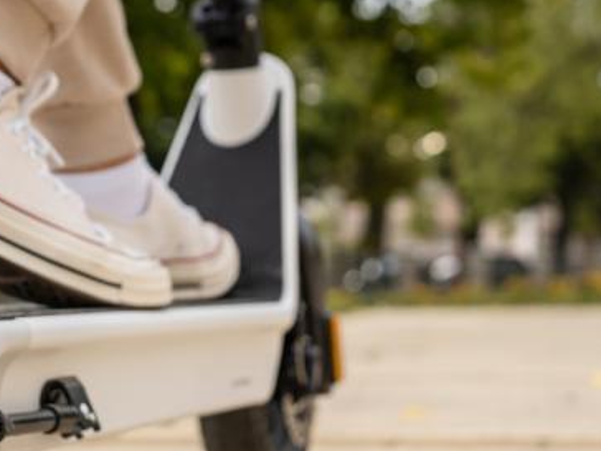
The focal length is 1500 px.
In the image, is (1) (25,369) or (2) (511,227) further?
(2) (511,227)

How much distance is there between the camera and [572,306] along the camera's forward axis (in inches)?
684

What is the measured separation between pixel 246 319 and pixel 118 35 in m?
0.61

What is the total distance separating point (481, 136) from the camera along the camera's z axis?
112 ft

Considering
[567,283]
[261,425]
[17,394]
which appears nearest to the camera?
[17,394]

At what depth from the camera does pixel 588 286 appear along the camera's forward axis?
2027cm

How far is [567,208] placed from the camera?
162ft

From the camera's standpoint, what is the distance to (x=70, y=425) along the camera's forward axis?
6.59 ft

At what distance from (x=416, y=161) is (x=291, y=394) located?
3924 cm

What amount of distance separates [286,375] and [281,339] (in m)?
0.12

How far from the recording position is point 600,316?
14648 mm

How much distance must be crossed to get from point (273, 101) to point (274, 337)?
1.97ft

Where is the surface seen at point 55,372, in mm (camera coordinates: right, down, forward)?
(-336, 202, 2035)

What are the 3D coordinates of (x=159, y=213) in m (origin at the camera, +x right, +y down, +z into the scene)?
(-0.26, -0.02, 2.76)

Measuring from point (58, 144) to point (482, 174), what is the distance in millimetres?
32652

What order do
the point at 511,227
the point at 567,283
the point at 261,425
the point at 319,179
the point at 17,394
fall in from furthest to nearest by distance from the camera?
the point at 511,227
the point at 319,179
the point at 567,283
the point at 261,425
the point at 17,394

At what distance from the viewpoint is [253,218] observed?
328cm

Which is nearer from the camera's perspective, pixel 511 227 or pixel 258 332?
pixel 258 332

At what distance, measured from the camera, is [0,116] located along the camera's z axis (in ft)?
6.85

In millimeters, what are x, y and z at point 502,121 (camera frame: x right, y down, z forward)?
(4369, -2263, 32980)

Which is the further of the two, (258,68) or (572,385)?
(572,385)

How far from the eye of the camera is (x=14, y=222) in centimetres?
207

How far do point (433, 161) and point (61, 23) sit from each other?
42788 mm
